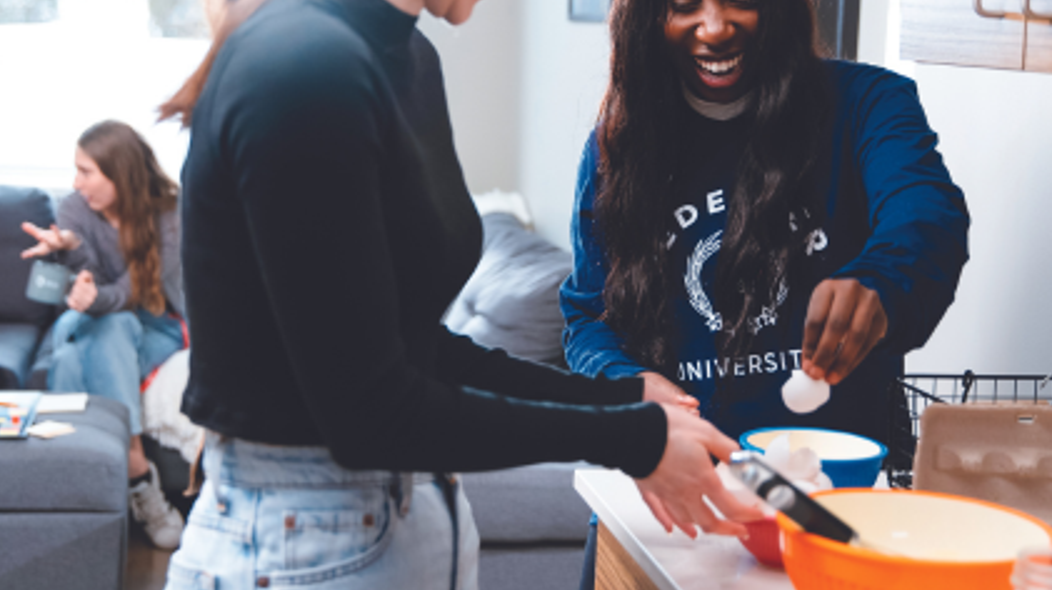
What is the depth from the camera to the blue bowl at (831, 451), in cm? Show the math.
Opposite edges: (740, 435), (879, 473)
Real size across the view ≈ 13.8 cm
Size in the image = √((879 − 740)² + (473 − 435)²) = 144 px
Focal length ≈ 1230 px
Depth = focal length × real size / size in the image = 1230 × 13.8 / 144 = 117.9 cm
